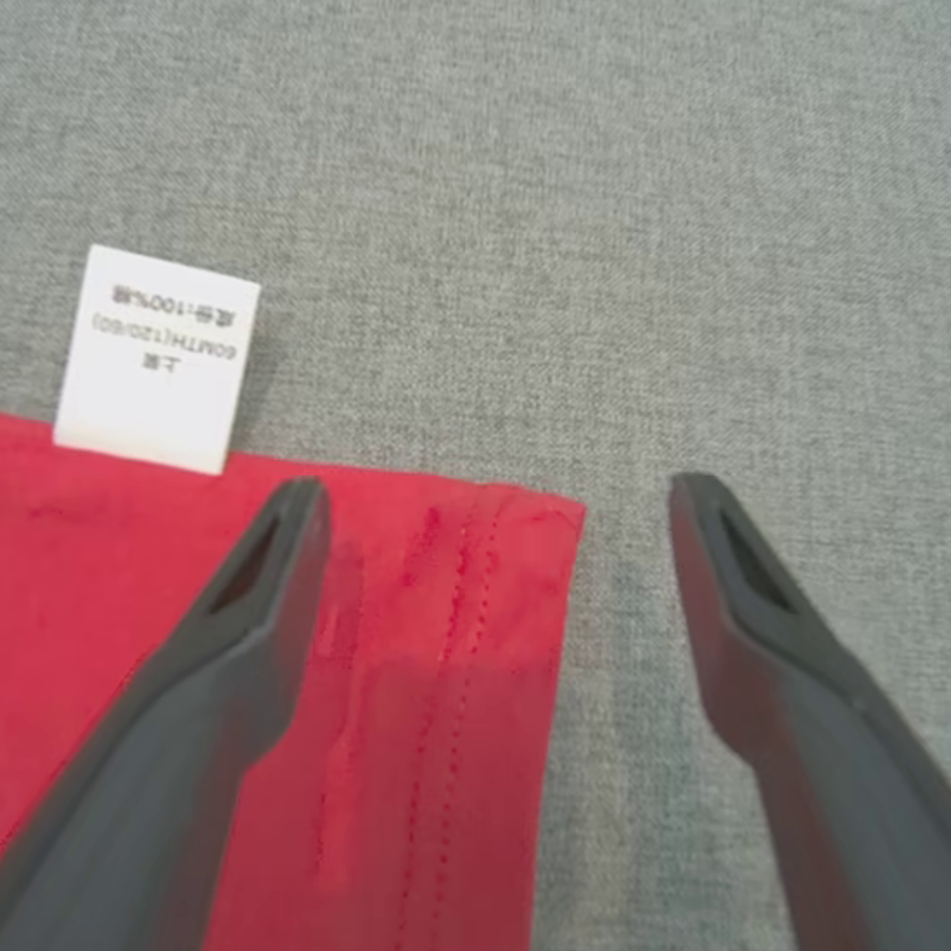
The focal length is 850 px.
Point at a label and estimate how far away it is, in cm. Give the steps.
Position in the image: (161, 324)
Endpoints: (137, 459), (176, 265)
Size in pixels = √((176 − 137)² + (459 − 265)²) = 198 px
True size ≈ 3.1 cm
Distance = focal length × true size ÷ size in pixels = 850 × 3.1 ÷ 198 = 13.3 cm
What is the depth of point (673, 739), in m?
0.14
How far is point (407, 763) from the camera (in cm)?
12.9
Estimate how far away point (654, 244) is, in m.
0.17
